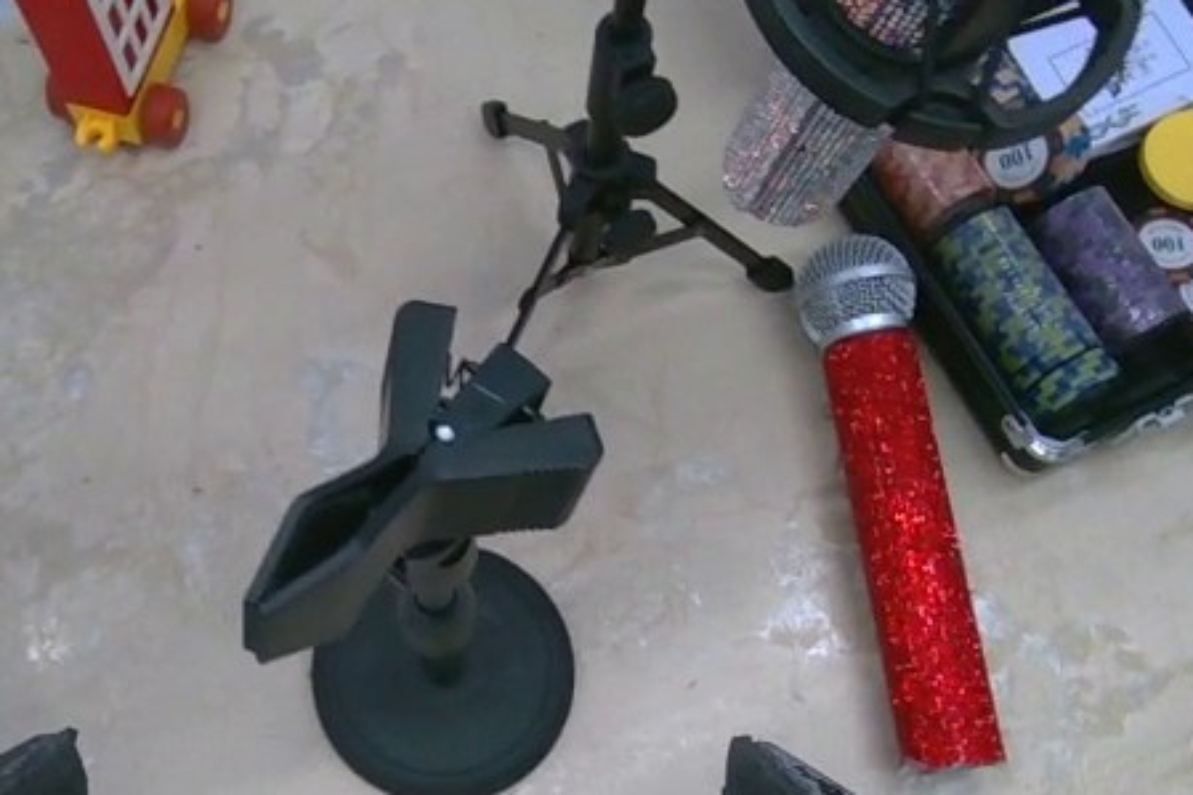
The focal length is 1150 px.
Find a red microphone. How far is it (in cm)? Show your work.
Pixel: (904, 549)
Endpoints: (847, 235), (947, 770)
Size in pixels = √((947 − 847)² + (770 − 235)²) = 544 px
Actual size ≈ 22.7 cm
Distance = focal length × actual size / size in pixels = 1150 × 22.7 / 544 = 48.0 cm
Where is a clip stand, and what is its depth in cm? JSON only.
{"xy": [437, 695], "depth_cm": 46.6}
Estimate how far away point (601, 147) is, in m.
0.430
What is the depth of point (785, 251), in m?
0.535
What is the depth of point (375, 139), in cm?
55.2
